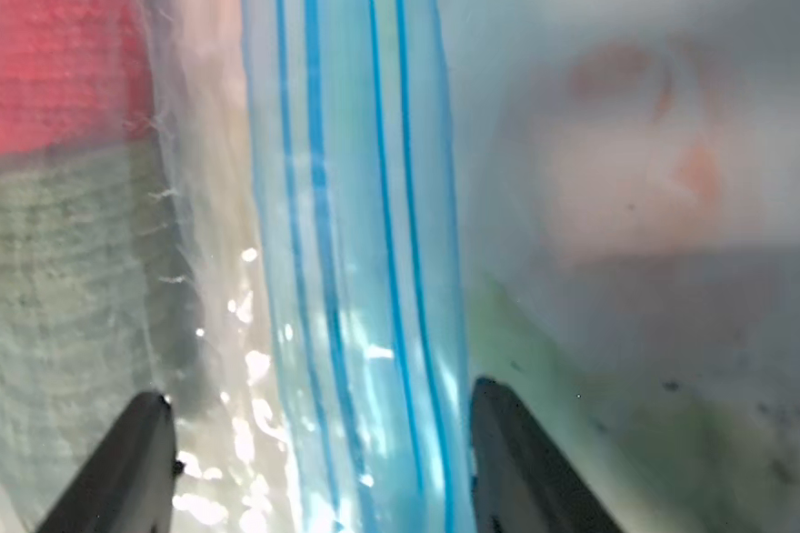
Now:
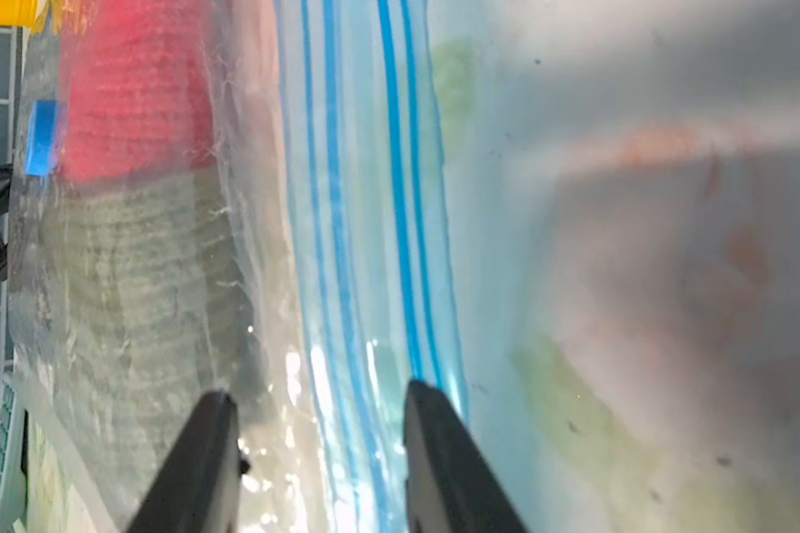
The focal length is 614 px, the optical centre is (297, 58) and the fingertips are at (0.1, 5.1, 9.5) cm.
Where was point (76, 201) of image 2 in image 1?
out of view
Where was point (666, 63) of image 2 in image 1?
out of view
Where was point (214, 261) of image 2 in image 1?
[152, 249]
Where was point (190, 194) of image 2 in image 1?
[123, 171]
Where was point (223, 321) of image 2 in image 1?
[161, 313]
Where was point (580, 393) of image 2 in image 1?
[524, 331]
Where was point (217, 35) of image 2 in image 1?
out of view
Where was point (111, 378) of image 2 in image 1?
[26, 383]
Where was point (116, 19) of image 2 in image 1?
out of view
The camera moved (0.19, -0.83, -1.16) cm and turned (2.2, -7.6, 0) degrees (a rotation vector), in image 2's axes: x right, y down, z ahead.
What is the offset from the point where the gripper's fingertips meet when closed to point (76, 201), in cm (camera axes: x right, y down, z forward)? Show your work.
In image 1: out of view, so can't triangulate
Depth by eye ≈ 23.1 cm
Right of the camera ≈ -8.3 cm
Down from the camera ≈ 5.0 cm
From the fingertips = (right, down, depth) − fingertips = (-8.3, 5.0, 23.1) − (0.1, 5.1, 9.5) = (-8.4, -0.1, 13.6) cm
Is that point where the fingertips would close? no
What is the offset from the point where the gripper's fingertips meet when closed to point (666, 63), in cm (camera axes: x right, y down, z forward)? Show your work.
In image 1: out of view, so can't triangulate
Depth by eye ≈ 9.9 cm
Right of the camera = (x − centre x) × depth / focal length = (666 − 297) × 9.9 / 614 = 5.9 cm
Down from the camera = (y − centre y) × depth / focal length = (63 − 58) × 9.9 / 614 = 0.1 cm
From the fingertips = (right, down, depth) − fingertips = (5.9, 0.1, 9.9) − (0.1, 5.1, 9.5) = (5.8, -5.0, 0.4) cm
Is that point where the fingertips would close? no
